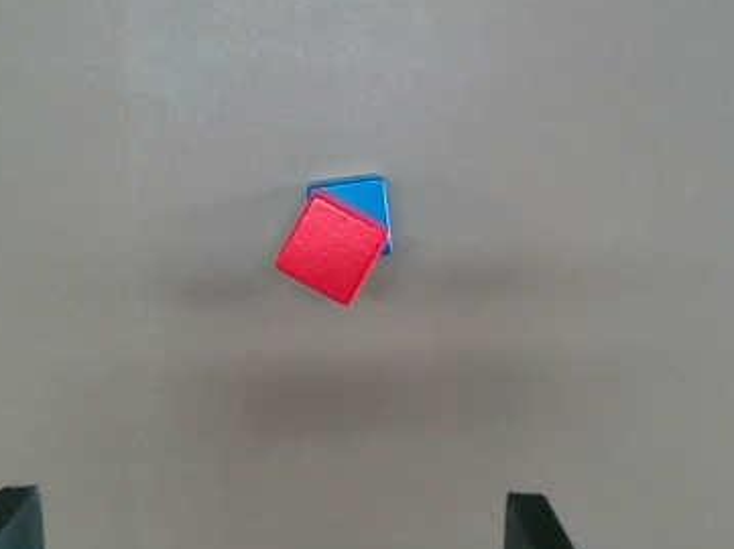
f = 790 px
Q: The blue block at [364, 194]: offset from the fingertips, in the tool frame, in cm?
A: right 3.4 cm, up 3.9 cm, forward 33.8 cm
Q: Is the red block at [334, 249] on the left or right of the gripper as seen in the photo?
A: right
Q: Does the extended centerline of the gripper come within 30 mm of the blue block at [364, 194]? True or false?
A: false
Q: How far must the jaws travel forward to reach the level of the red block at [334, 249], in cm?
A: around 29.2 cm
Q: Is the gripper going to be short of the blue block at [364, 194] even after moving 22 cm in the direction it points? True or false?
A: true
